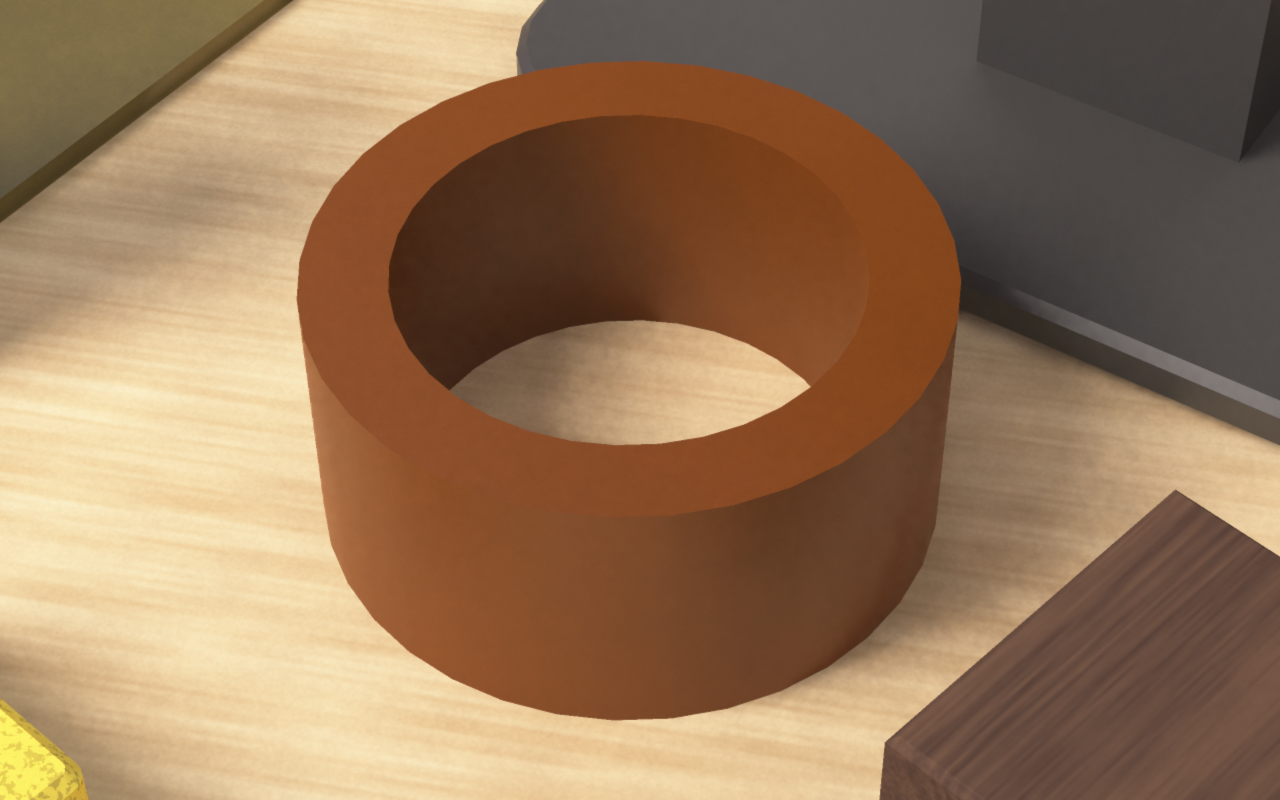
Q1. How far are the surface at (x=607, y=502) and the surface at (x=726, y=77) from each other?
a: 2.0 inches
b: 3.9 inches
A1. b

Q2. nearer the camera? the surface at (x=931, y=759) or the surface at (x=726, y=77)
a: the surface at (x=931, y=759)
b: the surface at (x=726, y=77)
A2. a

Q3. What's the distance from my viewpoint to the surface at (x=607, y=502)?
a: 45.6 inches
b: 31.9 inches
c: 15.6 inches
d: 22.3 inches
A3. c

